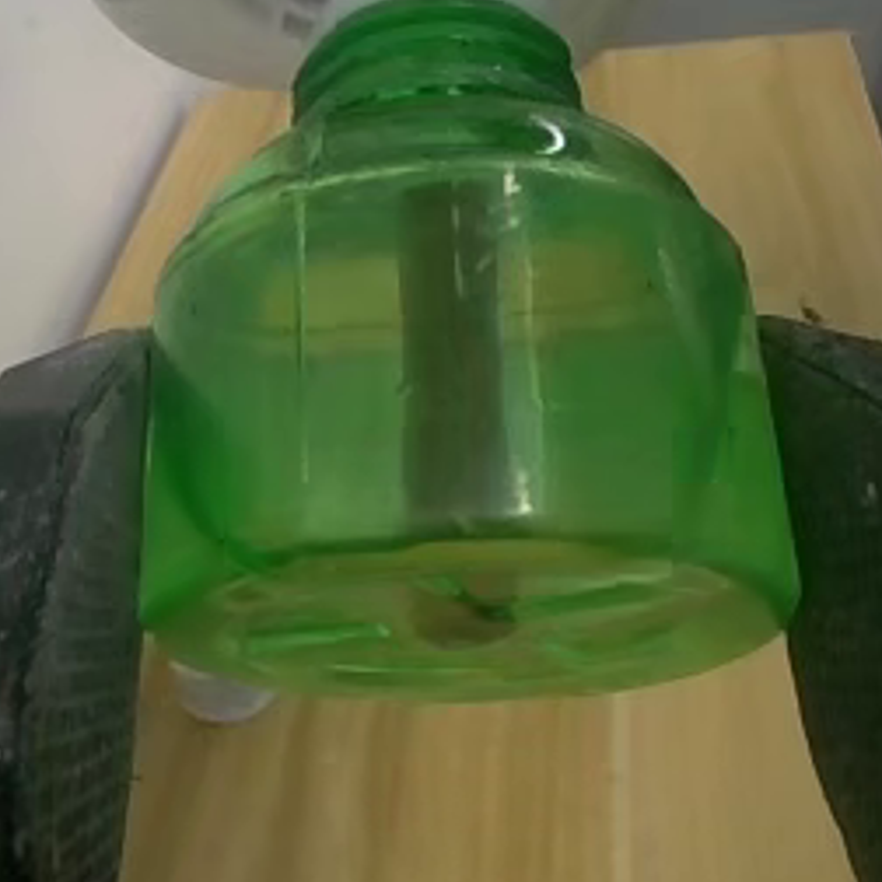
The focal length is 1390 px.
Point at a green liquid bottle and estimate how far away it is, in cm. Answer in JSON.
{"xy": [463, 460], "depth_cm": 8.1}
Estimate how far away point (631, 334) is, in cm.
8.6
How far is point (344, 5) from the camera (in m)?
0.101
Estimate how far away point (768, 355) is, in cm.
9.3
